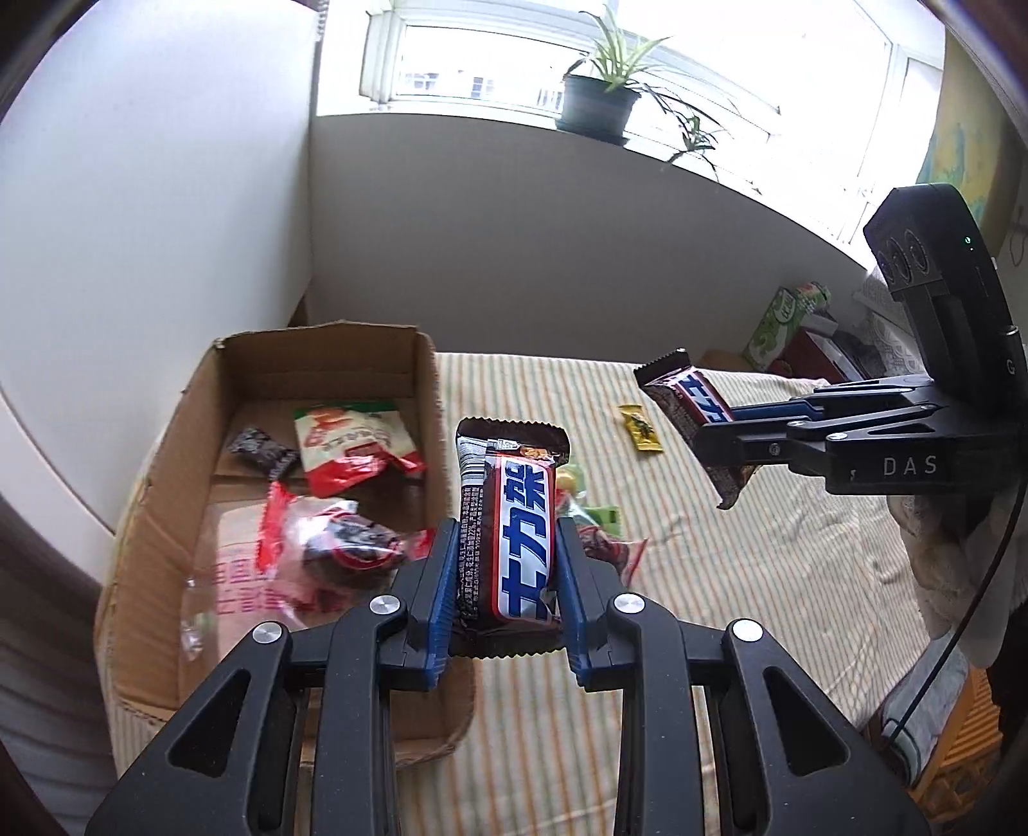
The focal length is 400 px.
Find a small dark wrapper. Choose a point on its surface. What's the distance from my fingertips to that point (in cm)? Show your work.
Where the fingertips would meet: pixel (505, 529), depth ≈ 13.1 cm
Small dark wrapper: pixel (508, 460), depth ≈ 12.8 cm
Forward = object depth − fingertip depth = 12.8 − 13.1 = -0.3 cm
Right of the fingertips ≈ 0.1 cm
Down from the fingertips ≈ -2.4 cm
Straight-line distance = √(forward² + right² + down²) = √((-0.3)² + 0.1² + (-2.4)²) = 2.4 cm
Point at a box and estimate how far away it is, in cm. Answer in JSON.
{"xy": [258, 375], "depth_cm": 26.1}
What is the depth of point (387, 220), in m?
0.612
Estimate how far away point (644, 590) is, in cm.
22.8
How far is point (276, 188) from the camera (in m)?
0.404
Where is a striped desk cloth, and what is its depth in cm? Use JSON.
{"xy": [804, 561], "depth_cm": 25.6}
